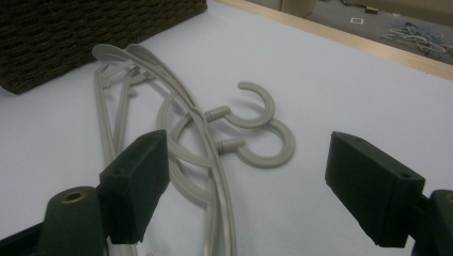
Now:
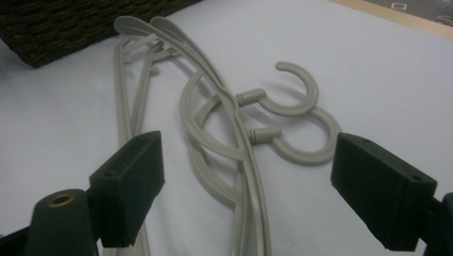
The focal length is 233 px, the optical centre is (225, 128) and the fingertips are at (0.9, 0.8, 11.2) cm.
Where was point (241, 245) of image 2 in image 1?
[212, 237]
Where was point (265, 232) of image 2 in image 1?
[231, 224]
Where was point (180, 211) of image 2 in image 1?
[160, 214]
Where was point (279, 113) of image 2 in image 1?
[242, 126]
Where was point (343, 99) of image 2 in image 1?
[296, 111]
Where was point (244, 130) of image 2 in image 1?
[212, 142]
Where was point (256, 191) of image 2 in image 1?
[223, 192]
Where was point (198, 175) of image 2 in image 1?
[175, 183]
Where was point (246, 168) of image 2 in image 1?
[215, 174]
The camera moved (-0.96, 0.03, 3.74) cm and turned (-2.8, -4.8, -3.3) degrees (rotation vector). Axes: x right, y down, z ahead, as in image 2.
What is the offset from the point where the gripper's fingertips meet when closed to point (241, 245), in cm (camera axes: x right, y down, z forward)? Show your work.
Same point in image 1: (212, 237)
Lens distortion: small
With the camera's turn undone = (212, 237) rotated by (2.8, 4.8, 3.3) degrees = (226, 223)
Parallax in y = 223 - 245 = -22 px
Pixels from centre = 223 - 128 = 95 px
Depth = (focal length · move down - pixels from centre · move ahead) / parallax = (233 · 0.03 - 95 · 3.74) / (-22) = (6.99 - 355.3) / (-22) = -348.31 / (-22) = 15.8 cm
Right of the camera = (x - centre x) · depth / focal length = (241 - 225) · 15.8 / 233 = 1.1 cm
Down from the camera = (y - centre y) · depth / focal length = (245 - 128) · 15.8 / 233 = 7.9 cm
From the fingertips = (right, down, depth) - fingertips = (1.1, 7.9, 15.8) - (0.9, 0.8, 11.2) = (0.2, 7.1, 4.6) cm
Between the fingers? no
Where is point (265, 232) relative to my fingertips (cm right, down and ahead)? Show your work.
Same point in image 1: (231, 224)
Lens distortion: small
With the camera's turn undone = (231, 224) rotated by (2.8, 4.8, 3.3) degrees = (245, 212)
Parallax in x = 245 - 265 = -20 px
Pixels from centre = 245 - 225 = 20 px
Depth = (focal length · move right - pixels from centre · move ahead) / parallax = (233 · (-0.96) - 20 · 3.74) / (-20) = (-223.68 - 74.8) / (-20) = -298.48 / (-20) = 14.9 cm
Right of the camera = (x - centre x) · depth / focal length = (265 - 225) · 14.9 / 233 = 2.6 cm
Down from the camera = (y - centre y) · depth / focal length = (232 - 128) · 14.9 / 233 = 6.7 cm
From the fingertips = (right, down, depth) - fingertips = (2.6, 6.7, 14.9) - (0.9, 0.8, 11.2) = (1.7, 5.9, 3.7) cm
Between the fingers? no
